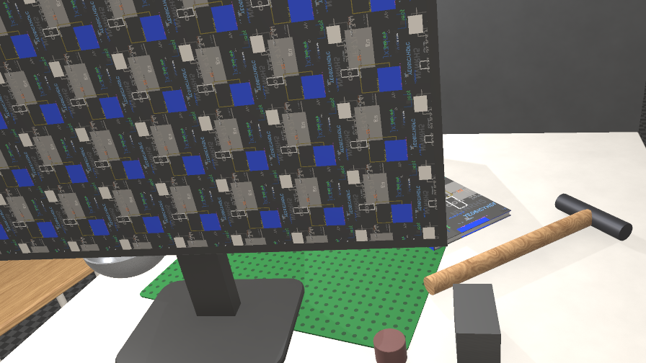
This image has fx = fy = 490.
the cylinder @ (390,346) depth (inches):
21.3
distance between the cylinder @ (390,346) and the block @ (476,324) (inches):
3.8
the point at (7,81) depth (from camera) (inches):
20.8
depth reading for the hammer @ (531,242) (inches):
26.7
closer to viewer the point at (42,263) vs the block @ (476,324):
block @ (476,324)
